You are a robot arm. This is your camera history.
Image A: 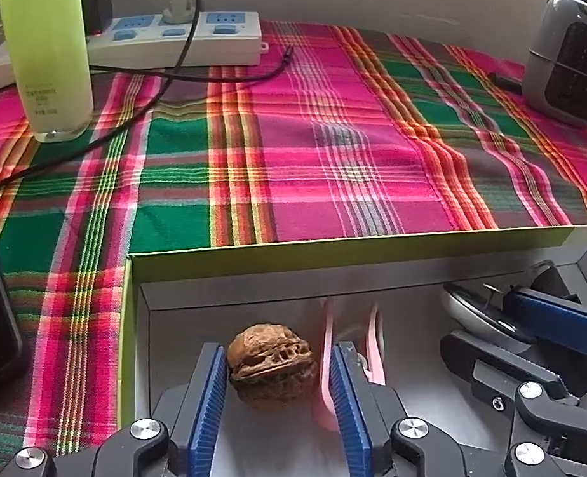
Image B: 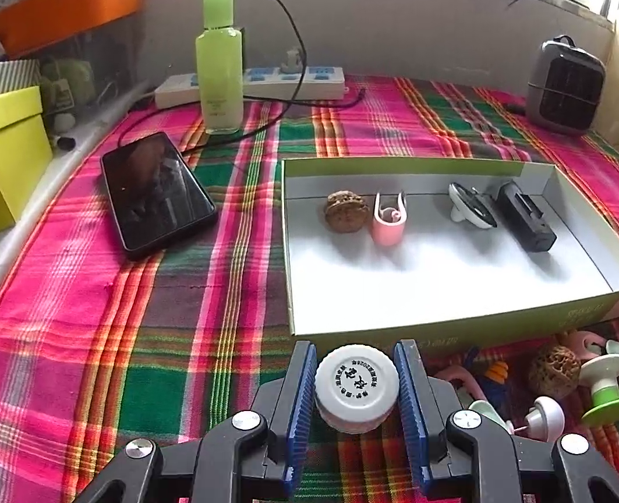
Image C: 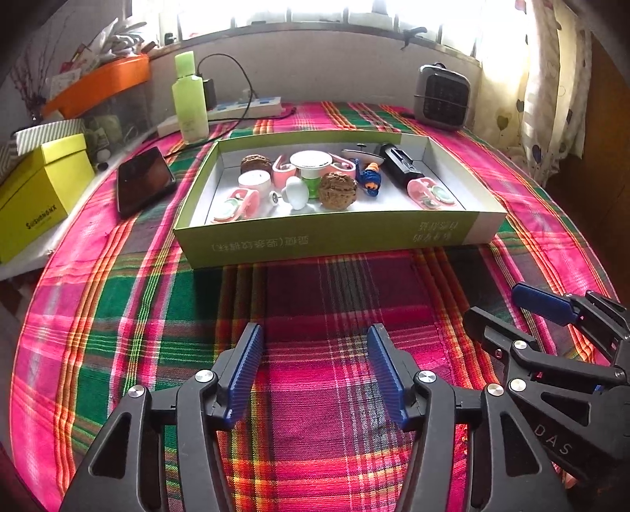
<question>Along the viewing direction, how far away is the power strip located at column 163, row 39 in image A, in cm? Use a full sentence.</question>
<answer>The camera's distance to the power strip located at column 163, row 39 in image A comes out to 26.6 centimeters.</answer>
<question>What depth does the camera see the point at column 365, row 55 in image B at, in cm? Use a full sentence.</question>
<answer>The camera is separated from the point at column 365, row 55 in image B by 56.1 centimeters.</answer>
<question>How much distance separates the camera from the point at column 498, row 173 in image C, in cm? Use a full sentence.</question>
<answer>Measured from the camera, the point at column 498, row 173 in image C is 27.8 centimeters away.</answer>
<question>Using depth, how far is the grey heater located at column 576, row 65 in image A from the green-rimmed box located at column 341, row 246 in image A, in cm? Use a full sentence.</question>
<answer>The grey heater located at column 576, row 65 in image A and the green-rimmed box located at column 341, row 246 in image A sit about 34.6 centimeters from each other.</answer>
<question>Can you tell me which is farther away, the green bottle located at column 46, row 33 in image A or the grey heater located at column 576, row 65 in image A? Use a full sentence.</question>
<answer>Checking the green bottle located at column 46, row 33 in image A against the grey heater located at column 576, row 65 in image A, the farther from the camera turns out to be the grey heater.</answer>
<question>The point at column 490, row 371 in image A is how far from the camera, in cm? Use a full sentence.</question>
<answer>The point at column 490, row 371 in image A lies at roughly 12.7 centimeters from the camera.</answer>
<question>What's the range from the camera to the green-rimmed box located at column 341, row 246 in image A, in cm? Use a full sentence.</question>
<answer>Relative to the camera, the green-rimmed box located at column 341, row 246 in image A sits at a depth of 13.7 centimeters.</answer>
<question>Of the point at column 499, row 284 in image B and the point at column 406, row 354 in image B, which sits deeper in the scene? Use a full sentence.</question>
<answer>Checking the point at column 499, row 284 in image B against the point at column 406, row 354 in image B, the farther from the camera turns out to be the point at column 499, row 284 in image B.</answer>
